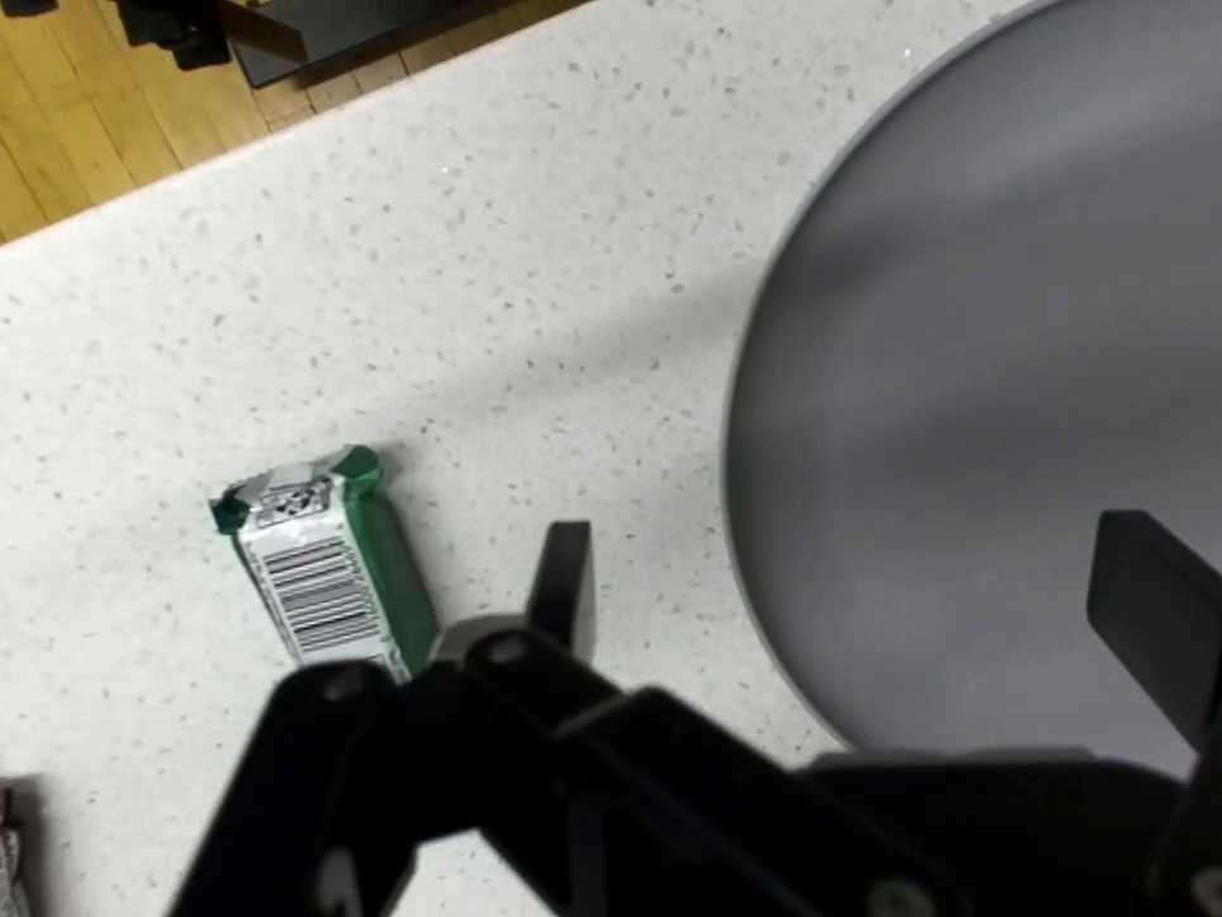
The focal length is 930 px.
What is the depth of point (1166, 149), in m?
0.257
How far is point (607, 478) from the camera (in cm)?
28.6
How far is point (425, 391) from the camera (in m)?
0.277
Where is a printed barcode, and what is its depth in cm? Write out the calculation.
Location: (318, 587)
Endpoints: (279, 610), (365, 582)
Size in pixels = √((365 − 279)² + (610 − 582)²) = 90 px
True size ≈ 2.7 cm
Depth = focal length × true size ÷ size in pixels = 930 × 2.7 ÷ 90 = 27.9 cm
